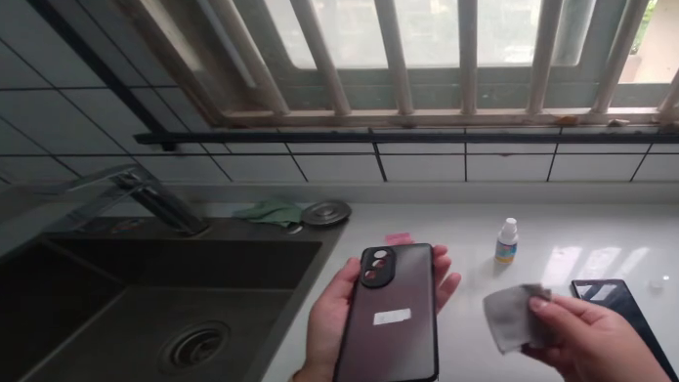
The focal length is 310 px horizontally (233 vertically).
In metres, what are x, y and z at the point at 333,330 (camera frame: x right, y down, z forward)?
(-0.004, 0.153, 0.275)

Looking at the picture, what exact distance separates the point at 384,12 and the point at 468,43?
4.47 inches

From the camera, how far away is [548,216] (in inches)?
18.15

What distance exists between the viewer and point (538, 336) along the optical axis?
0.230 meters

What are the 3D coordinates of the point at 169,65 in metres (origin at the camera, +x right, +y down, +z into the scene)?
(-0.215, -0.228, 0.551)

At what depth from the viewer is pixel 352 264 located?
323 millimetres

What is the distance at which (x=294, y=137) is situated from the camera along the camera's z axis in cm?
59.2

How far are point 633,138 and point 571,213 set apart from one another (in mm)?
192

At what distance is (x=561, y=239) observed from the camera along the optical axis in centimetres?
41.9

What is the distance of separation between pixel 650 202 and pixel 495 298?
43.7 cm

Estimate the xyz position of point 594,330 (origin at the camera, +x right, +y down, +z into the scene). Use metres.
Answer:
(0.190, 0.148, 0.191)

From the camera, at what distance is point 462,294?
16.44 inches

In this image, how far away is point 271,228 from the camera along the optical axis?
2.107 ft

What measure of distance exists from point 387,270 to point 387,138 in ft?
0.997

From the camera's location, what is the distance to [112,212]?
2.811ft

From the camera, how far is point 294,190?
0.682m

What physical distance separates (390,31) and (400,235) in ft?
1.279
